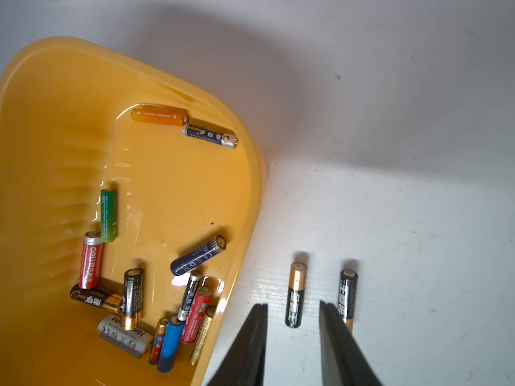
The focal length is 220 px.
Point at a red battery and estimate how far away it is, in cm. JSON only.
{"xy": [203, 294], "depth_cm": 18.4}
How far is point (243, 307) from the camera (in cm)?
19.1
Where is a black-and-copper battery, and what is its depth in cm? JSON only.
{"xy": [297, 267], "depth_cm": 17.3}
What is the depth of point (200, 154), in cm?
17.7
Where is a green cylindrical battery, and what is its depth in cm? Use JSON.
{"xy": [108, 193], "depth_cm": 18.4}
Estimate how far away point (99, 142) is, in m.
0.180
